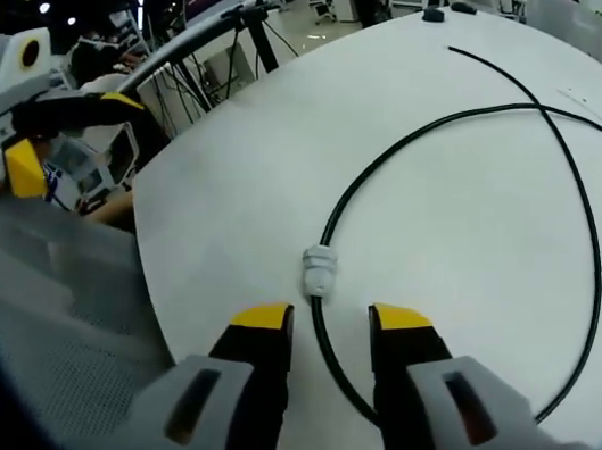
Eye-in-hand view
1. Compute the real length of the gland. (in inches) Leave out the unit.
1.3
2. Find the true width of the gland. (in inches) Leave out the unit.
0.8
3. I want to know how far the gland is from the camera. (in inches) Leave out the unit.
5.6
